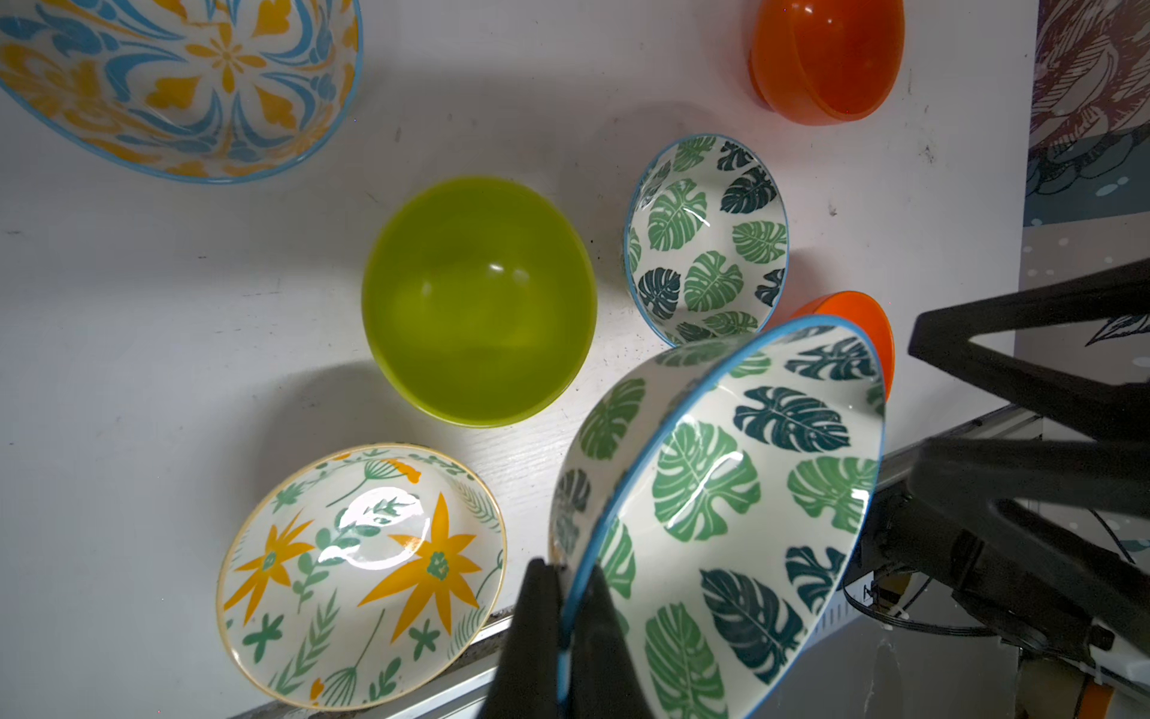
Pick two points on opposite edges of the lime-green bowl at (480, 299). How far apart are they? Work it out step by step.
Actual size ≈ 10.8 cm
Edge pixels: (403, 207), (556, 398)
Apparent size = √((556 - 403)² + (398 - 207)²) = 245 px
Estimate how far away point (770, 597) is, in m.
0.148
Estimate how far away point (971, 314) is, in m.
0.124
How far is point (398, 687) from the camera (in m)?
0.197
